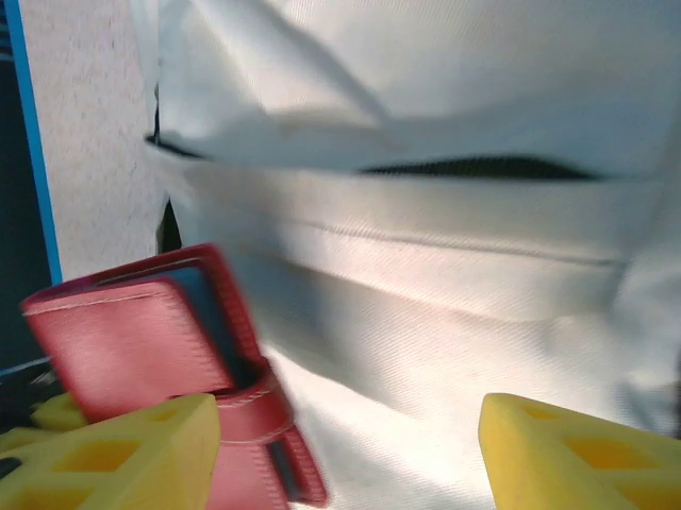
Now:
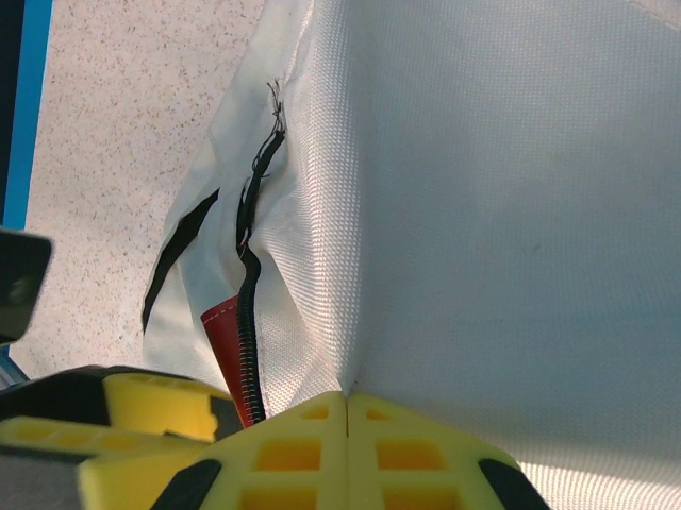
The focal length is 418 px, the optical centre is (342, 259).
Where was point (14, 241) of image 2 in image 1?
moved
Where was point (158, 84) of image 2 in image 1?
[109, 149]
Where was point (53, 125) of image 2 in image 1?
[61, 212]
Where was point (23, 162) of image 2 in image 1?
[53, 250]
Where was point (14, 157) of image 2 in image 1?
[47, 249]
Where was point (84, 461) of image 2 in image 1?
out of view
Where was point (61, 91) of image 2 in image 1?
[59, 184]
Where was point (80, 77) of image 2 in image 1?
[66, 167]
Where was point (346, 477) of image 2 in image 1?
on the gripper
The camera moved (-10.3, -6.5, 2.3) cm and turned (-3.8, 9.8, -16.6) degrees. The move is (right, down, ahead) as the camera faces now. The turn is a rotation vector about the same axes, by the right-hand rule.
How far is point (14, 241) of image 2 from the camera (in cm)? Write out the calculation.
Match in image 1: it moved, so can't triangulate
Estimated depth ≈ 14.7 cm
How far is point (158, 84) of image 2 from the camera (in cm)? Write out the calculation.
Match in image 1: (109, 149)
Lens distortion: small
Without the rotation = (109, 149) rotated by (3.8, -9.8, 16.6) degrees = (51, 22)
Shift in x = 51 - 158 = -107 px
Pixels from centre = 51 - 342 = -291 px
Depth = (focal length · move right - pixels from centre · move ahead) / shift = (418 · (-10.3) - (-291) · 2.3) / (-107) = (-4305.4 - (-669.3)) / (-107) = -3636.1 / (-107) = 34.0 cm
